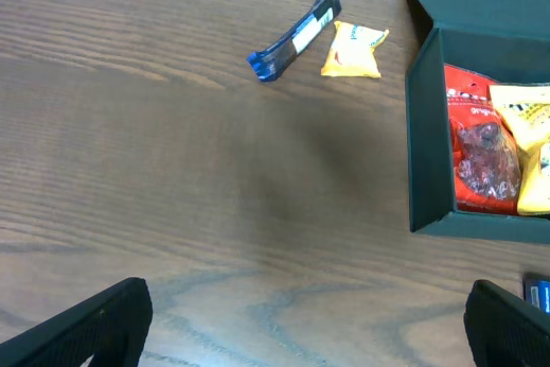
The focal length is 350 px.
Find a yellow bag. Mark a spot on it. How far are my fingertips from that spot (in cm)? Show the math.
Where the fingertips would meet: at (302, 298), depth ≈ 9.5 cm
Yellow bag: at (351, 63), depth ≈ 36.4 cm
Forward = object depth − fingertip depth = 36.4 − 9.5 = 26.9 cm
Right of the fingertips ≈ 4.9 cm
Down from the fingertips ≈ -15.4 cm
Distance = √(forward² + right² + down²) = √(26.9² + 4.9² + (-15.4)²) = 31.4 cm
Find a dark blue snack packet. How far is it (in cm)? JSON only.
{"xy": [268, 60], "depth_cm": 35.3}
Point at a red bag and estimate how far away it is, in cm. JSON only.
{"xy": [488, 176], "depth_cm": 31.2}
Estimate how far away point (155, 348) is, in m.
0.279
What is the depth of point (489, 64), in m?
0.352
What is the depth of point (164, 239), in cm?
30.9
